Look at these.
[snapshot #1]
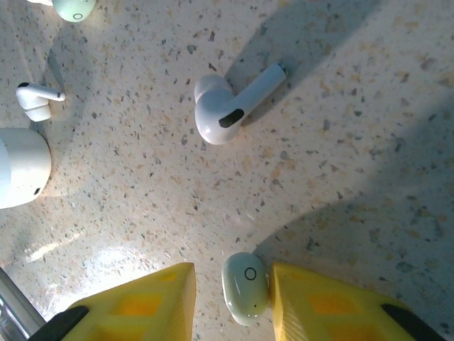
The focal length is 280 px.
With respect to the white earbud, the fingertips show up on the right side of the frame.
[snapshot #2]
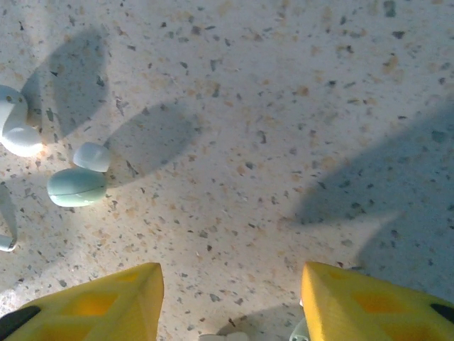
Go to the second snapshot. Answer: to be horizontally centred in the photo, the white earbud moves right.
